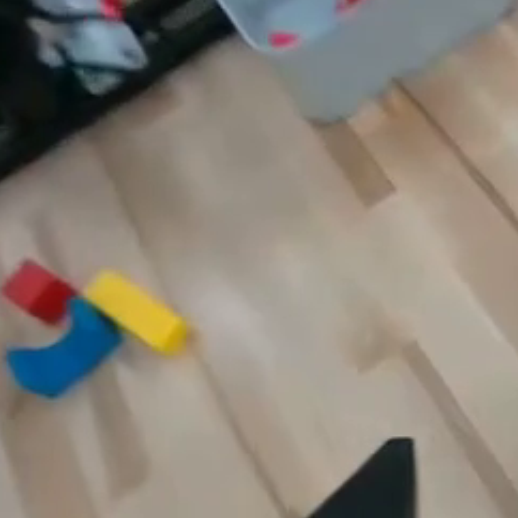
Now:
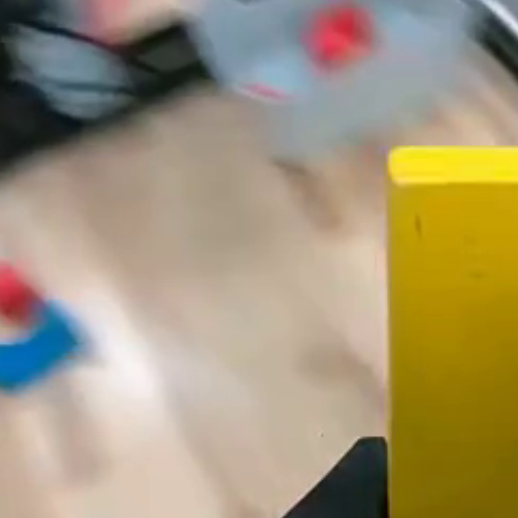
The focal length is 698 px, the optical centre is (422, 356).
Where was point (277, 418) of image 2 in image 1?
[322, 410]
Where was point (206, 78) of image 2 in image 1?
[232, 33]
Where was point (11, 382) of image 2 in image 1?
[52, 387]
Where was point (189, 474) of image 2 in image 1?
[234, 475]
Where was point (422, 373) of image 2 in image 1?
moved
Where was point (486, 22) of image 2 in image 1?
out of view
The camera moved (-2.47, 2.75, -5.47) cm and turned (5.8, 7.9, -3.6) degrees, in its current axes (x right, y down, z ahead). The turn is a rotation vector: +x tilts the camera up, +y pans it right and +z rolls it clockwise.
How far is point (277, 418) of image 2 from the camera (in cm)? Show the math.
Match in image 1: (322, 410)
Lens distortion: small
Corrected for the turn = (322, 410) rotated by (-5.8, -7.9, 3.6) degrees = (213, 475)
Parallax in x = 213 - 277 = -64 px
Pixels from centre = 213 - 422 = -209 px
Depth = (focal length * move right - pixels from centre * move ahead) / parallax = (698 * (-2.47) - (-209) * (-5.47)) / (-64) = (-1724.06 - 1143.23) / (-64) = -2867.29 / (-64) = 44.8 cm
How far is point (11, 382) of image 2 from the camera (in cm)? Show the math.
Match in image 1: (52, 387)
Lens distortion: small
Corrected for the turn = (52, 387) rotated by (-5.8, -7.9, 3.6) degrees = (-90, 436)
Parallax in x = -90 - 11 = -101 px
Pixels from centre = -90 - 422 = -512 px
Depth = (focal length * move right - pixels from centre * move ahead) / parallax = (698 * (-2.47) - (-512) * (-5.47)) / (-101) = (-1724.06 - 2800.64) / (-101) = -4524.7 / (-101) = 44.8 cm
